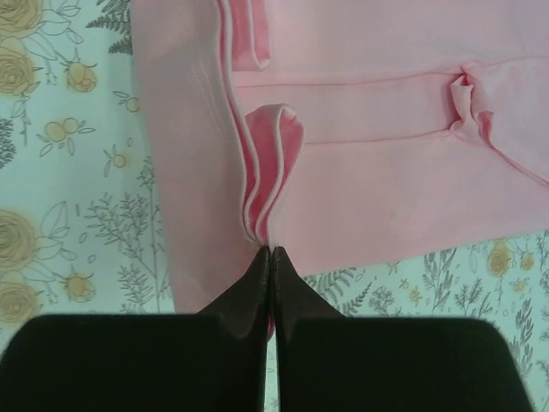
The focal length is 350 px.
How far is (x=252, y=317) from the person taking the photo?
3.04 inches

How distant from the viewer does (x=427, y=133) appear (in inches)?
12.06

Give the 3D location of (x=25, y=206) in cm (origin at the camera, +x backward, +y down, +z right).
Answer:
(-22.5, 0.0, -16.1)

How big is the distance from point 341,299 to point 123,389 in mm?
283

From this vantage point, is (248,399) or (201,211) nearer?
(248,399)

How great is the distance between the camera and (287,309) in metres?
0.082

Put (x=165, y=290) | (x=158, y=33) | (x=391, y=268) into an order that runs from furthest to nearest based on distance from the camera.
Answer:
(x=391, y=268) > (x=165, y=290) > (x=158, y=33)

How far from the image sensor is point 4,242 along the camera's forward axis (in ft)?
0.732

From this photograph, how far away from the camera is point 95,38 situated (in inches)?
9.02

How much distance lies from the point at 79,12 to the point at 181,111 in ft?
0.333

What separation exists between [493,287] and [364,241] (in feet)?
0.509

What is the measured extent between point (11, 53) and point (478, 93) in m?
0.351

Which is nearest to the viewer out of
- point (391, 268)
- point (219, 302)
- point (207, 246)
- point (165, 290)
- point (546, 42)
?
point (219, 302)

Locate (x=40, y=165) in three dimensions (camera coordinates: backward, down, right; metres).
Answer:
(-0.226, -0.026, -0.151)

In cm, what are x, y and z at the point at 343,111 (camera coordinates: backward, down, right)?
(-28.2, -7.5, 5.5)

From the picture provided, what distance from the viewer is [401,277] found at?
0.311m

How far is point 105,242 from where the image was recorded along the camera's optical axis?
0.240m

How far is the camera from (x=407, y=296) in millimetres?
315

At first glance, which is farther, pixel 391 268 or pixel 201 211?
pixel 391 268

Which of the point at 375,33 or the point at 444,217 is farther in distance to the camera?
the point at 444,217

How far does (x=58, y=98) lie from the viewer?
226mm

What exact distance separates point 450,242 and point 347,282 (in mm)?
109

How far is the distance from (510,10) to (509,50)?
3.6 centimetres
